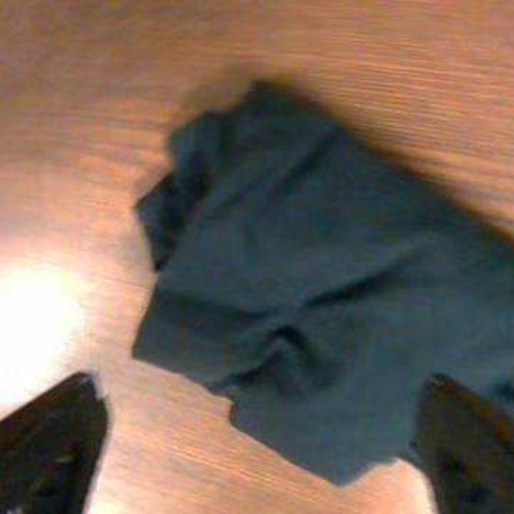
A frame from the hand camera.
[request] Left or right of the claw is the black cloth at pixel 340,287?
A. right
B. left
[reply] A.
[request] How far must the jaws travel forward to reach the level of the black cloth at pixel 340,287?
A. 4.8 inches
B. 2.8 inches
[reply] A.
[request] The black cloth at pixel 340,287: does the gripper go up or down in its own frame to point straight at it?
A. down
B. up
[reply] A.
